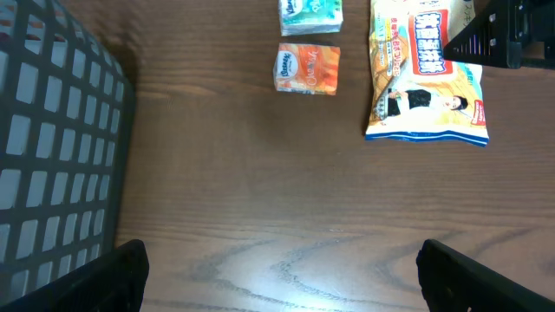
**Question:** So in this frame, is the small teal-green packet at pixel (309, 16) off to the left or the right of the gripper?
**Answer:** right

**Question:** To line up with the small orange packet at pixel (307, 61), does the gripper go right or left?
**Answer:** right

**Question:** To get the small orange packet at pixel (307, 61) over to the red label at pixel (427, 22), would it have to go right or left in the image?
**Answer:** right

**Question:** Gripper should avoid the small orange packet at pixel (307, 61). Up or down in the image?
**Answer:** down

